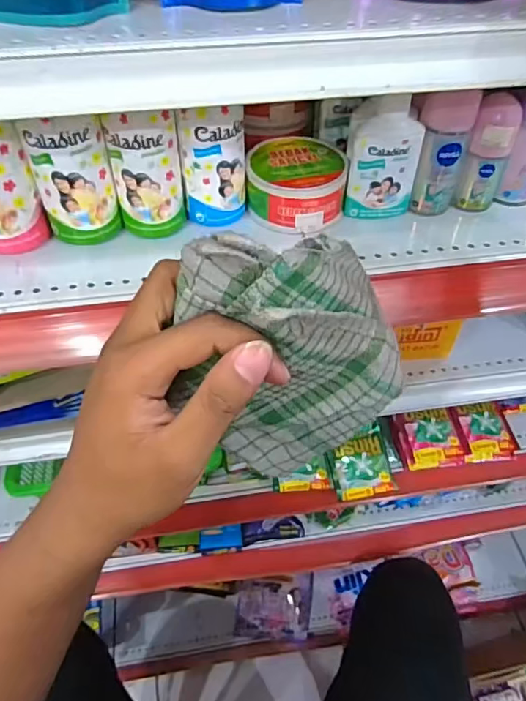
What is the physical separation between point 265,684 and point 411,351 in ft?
2.911

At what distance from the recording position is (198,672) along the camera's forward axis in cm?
111.0

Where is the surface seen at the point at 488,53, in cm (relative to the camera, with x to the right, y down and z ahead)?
(12.4, -16.3, 29.1)

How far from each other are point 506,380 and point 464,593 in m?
0.697

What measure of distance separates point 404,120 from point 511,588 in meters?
1.084

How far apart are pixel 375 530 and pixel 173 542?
1.005 ft

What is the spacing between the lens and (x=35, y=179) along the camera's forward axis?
0.374 m

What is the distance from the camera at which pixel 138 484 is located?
0.243 m

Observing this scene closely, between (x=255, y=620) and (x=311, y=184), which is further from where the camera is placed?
(x=255, y=620)

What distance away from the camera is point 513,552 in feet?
3.776

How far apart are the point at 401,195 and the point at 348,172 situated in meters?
0.048

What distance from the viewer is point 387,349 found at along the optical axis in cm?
27.5

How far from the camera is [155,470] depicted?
0.789 feet

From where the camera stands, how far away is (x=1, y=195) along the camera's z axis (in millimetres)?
362

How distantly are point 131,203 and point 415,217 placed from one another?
22.9cm

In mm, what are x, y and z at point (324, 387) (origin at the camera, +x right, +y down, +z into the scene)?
(33, 20, 286)

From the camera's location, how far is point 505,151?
40.5cm

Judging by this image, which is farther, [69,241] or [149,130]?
[69,241]

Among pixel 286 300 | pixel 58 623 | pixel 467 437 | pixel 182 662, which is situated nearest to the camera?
pixel 286 300

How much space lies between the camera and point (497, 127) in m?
0.391

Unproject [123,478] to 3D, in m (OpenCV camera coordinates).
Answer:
(-0.064, 0.059, 0.243)

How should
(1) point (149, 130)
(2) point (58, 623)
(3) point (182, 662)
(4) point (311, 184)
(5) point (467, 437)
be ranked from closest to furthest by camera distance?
(2) point (58, 623)
(1) point (149, 130)
(4) point (311, 184)
(5) point (467, 437)
(3) point (182, 662)

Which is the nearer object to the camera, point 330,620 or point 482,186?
point 482,186
